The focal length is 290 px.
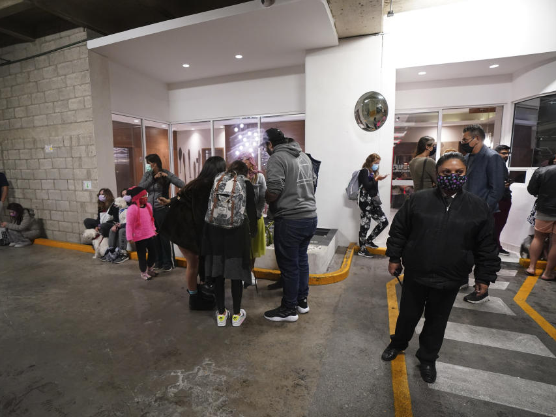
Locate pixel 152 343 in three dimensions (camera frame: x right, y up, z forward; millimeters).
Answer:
(-1207, -1299, 2738)

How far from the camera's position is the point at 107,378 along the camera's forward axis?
7.49 ft

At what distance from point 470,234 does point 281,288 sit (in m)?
2.51

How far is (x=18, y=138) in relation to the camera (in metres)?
6.37

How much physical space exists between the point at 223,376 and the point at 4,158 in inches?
312

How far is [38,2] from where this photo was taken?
4.53 m

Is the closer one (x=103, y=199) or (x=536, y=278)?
(x=536, y=278)

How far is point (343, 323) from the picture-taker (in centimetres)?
312

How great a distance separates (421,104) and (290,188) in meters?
4.76

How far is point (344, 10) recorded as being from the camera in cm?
433

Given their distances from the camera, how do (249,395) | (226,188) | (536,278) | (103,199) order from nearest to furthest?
1. (249,395)
2. (226,188)
3. (536,278)
4. (103,199)

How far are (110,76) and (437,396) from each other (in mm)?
7180

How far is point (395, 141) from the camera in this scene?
6625 millimetres

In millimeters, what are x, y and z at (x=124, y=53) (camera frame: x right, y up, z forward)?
(-2962, 2985, 5446)

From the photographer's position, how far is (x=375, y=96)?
5.29 metres

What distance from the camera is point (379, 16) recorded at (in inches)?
181

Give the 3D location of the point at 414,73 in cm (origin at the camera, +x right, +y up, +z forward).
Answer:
(254, 254, 558)

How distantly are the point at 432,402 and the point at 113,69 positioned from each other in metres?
7.27

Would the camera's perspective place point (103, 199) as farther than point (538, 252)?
Yes

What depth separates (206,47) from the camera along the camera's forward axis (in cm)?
528

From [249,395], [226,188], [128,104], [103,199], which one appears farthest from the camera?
[128,104]

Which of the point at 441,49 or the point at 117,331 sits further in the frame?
the point at 441,49

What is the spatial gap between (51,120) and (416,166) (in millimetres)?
7119
